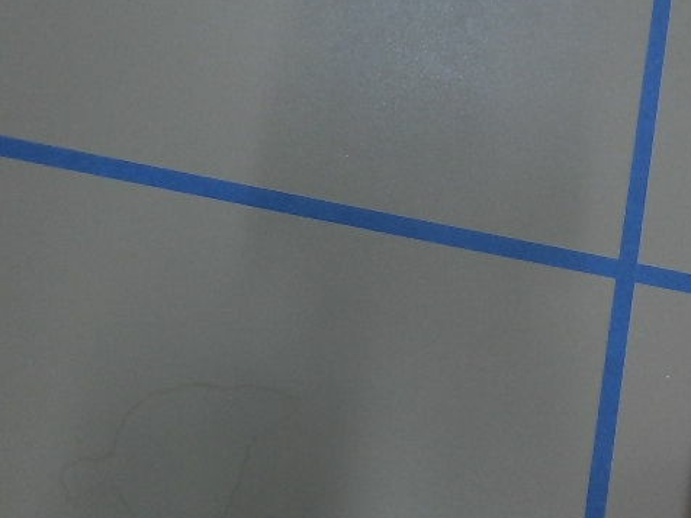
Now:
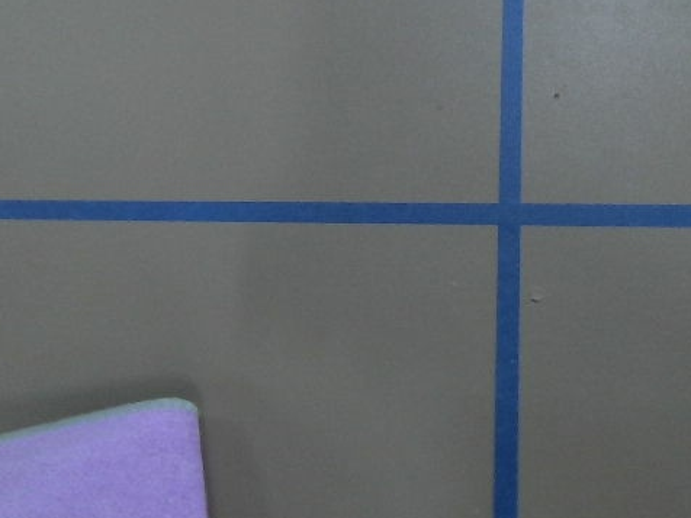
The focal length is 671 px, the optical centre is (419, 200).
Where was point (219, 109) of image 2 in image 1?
out of view
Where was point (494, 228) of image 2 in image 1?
out of view
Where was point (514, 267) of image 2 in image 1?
out of view
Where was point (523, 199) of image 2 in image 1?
out of view
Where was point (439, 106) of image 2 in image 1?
out of view
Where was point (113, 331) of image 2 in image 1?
out of view
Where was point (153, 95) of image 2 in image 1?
out of view
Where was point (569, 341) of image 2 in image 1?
out of view
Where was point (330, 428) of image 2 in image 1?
out of view
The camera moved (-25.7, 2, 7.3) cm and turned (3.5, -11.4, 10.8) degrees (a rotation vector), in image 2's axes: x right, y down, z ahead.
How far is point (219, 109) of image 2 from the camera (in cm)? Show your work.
Match in image 1: out of view, so can't triangulate
Depth: about 33.5 cm
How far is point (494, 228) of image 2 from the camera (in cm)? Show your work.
Match in image 1: out of view, so can't triangulate
Depth: about 30.2 cm
